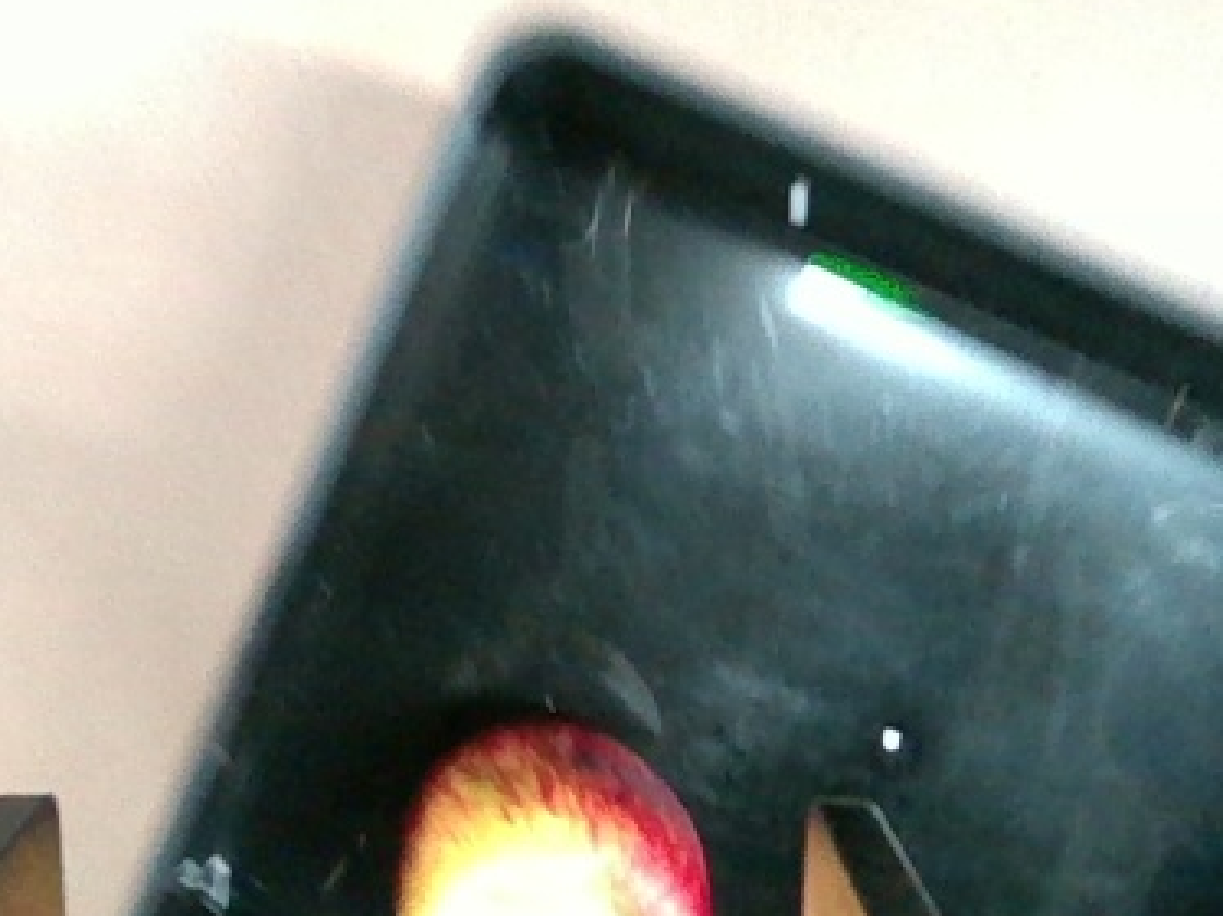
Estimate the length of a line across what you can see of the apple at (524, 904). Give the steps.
Actual size: about 6.8 cm
Endpoints: (394, 904), (711, 904)
Apparent size = 711 - 394 = 317 px
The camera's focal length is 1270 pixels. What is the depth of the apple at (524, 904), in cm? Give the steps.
Depth = focal length * actual size / apparent size = 1270 * 6.8 / 317 = 27.2 cm
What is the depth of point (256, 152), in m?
0.306
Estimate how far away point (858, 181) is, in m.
0.212
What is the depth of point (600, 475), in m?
0.316
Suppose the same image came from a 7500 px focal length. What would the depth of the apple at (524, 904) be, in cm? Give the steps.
Depth = focal length * actual size / apparent size = 7500 * 6.8 / 317 = 160.9 cm
